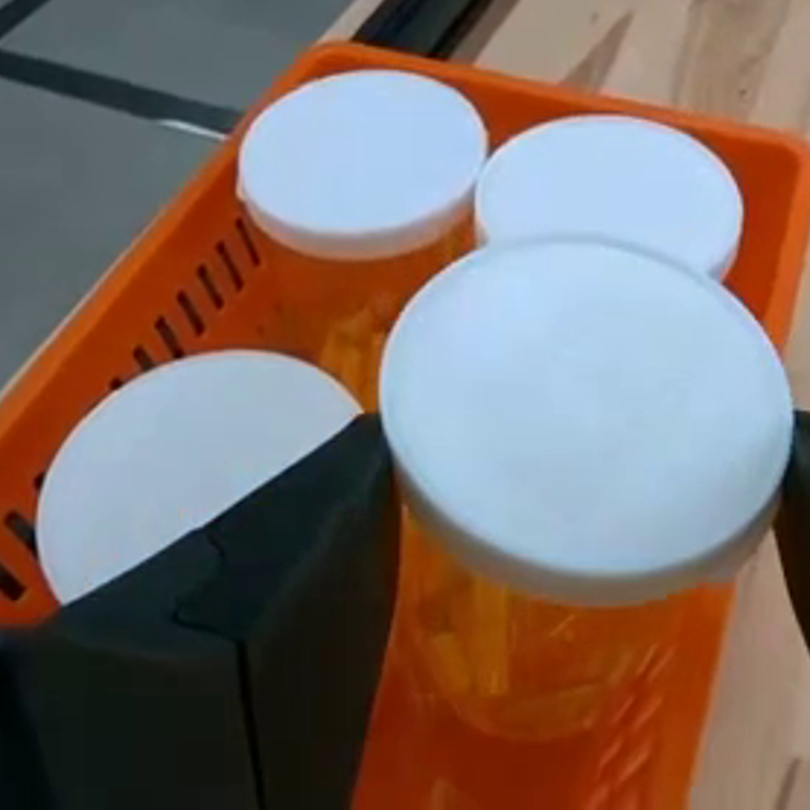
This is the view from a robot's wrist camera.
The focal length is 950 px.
Exceeds 8.7 cm in width: the white cap @ (584,383)? Answer in JSON.
Answer: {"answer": false}
What's the distance from my viewpoint to the white cap @ (584,383)? Report lengths in centimeters. Answer in JSON.
Answer: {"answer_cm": 10.0}
